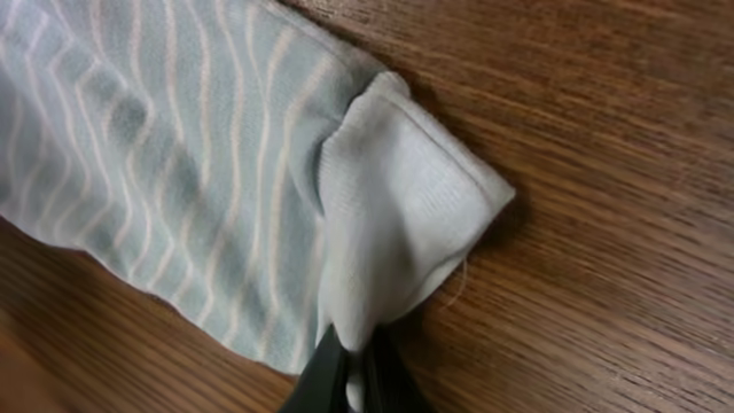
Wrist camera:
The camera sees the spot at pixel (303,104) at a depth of 0.079 metres.
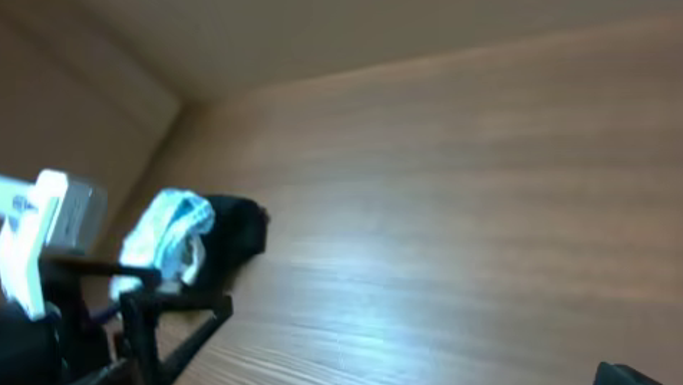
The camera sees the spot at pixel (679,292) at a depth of 0.384 metres.
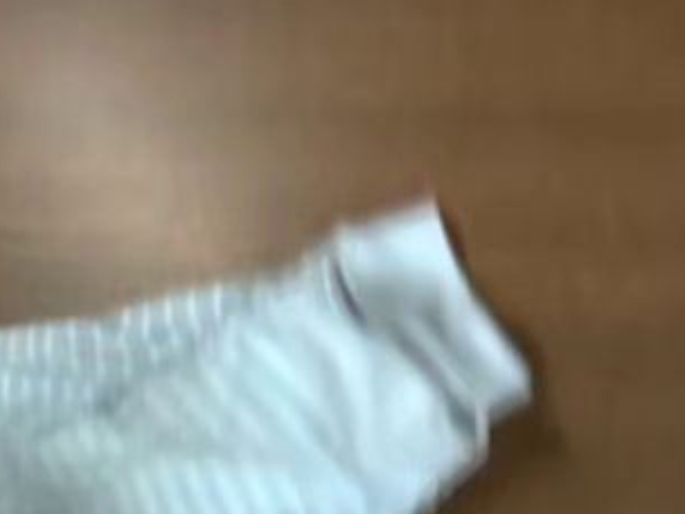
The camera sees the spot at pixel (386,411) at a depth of 0.234 metres.
